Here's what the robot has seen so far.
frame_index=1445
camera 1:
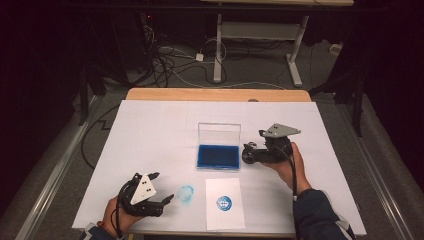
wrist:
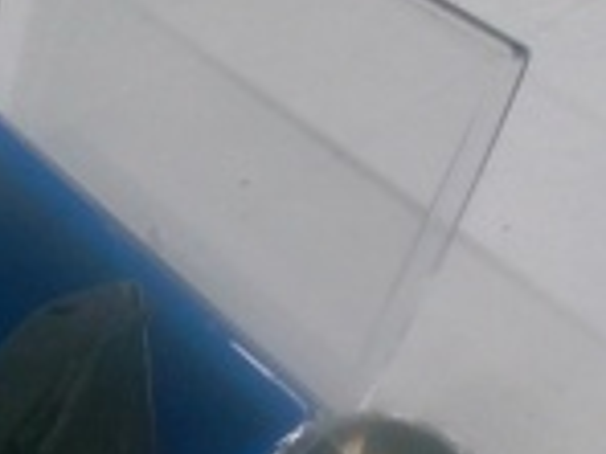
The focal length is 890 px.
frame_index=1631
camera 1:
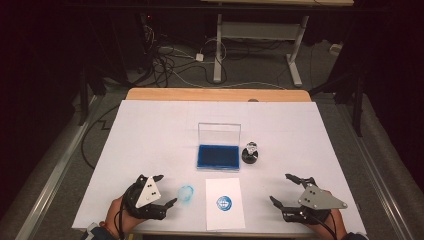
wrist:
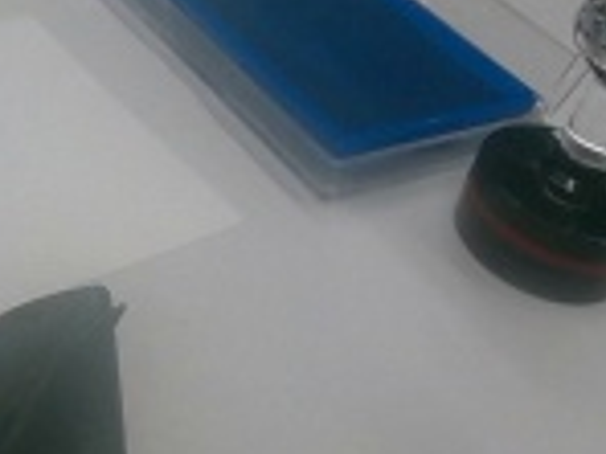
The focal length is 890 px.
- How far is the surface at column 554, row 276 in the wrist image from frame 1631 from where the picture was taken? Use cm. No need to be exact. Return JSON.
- {"answer_cm": 22}
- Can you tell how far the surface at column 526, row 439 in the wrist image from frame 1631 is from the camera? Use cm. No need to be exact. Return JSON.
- {"answer_cm": 19}
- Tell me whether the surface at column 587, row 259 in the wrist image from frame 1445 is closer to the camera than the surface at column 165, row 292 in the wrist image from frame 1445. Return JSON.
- {"answer": false}
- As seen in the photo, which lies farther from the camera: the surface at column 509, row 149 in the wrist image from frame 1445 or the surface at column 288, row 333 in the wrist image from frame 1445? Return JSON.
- {"answer": "surface at column 509, row 149 in the wrist image from frame 1445"}
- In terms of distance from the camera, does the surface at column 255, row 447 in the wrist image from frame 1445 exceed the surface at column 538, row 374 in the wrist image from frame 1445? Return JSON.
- {"answer": false}
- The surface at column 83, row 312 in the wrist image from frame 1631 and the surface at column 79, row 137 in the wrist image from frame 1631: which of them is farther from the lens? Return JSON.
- {"answer": "surface at column 79, row 137 in the wrist image from frame 1631"}
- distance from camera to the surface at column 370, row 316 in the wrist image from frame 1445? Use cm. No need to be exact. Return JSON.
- {"answer_cm": 22}
